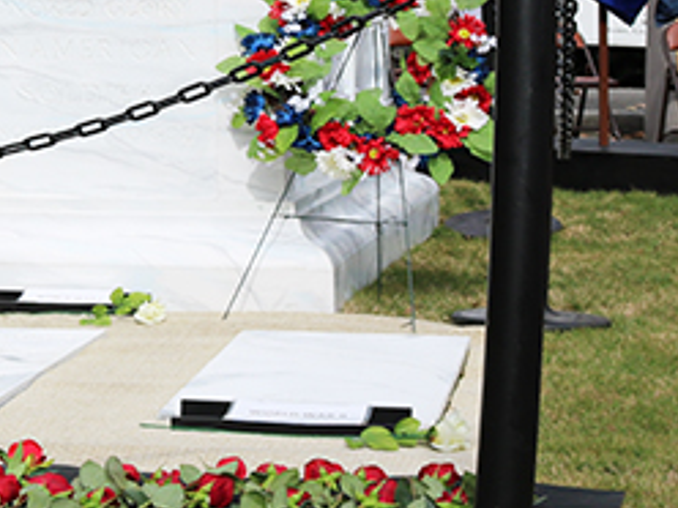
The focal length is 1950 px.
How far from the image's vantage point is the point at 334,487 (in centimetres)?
420

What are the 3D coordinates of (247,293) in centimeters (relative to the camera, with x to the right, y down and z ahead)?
(-33, 14, 701)

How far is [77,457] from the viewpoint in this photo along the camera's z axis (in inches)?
184

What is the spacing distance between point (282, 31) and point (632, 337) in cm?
153

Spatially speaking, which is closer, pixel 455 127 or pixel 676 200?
pixel 455 127

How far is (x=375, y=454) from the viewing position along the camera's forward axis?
15.7ft

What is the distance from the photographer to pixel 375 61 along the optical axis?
26.2 ft

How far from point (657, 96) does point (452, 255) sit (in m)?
5.05

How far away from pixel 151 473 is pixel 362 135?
8.43 ft

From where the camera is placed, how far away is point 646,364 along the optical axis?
6122 mm

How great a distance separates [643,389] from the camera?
5.76 m

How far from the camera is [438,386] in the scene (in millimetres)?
5496

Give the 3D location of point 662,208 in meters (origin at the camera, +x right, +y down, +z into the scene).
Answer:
(1.58, -0.23, 10.02)

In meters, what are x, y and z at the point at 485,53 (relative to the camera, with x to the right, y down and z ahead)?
(0.51, -0.71, 7.02)

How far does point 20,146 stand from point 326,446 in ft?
4.02

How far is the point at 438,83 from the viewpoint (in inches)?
271

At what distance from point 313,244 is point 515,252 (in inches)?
137

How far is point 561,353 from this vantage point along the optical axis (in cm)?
623

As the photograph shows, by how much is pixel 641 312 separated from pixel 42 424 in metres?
2.77

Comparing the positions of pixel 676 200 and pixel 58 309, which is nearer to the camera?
pixel 58 309
